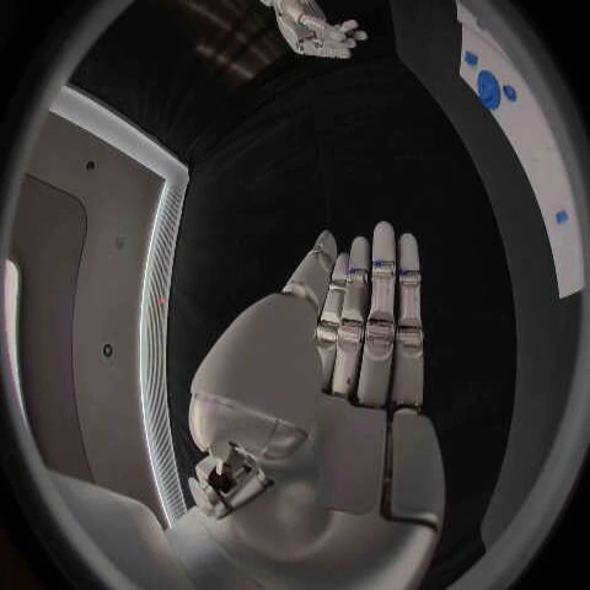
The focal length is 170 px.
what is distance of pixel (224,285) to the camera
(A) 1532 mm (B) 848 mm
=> (B)
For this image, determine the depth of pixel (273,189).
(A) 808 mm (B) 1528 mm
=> (A)
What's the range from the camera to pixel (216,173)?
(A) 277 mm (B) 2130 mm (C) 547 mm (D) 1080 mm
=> (D)
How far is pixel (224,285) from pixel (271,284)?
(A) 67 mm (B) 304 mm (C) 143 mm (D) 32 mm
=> (B)
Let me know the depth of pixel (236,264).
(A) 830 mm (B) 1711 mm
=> (A)
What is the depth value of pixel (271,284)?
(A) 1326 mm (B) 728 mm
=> (B)
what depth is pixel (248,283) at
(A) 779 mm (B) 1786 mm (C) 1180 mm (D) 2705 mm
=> (A)
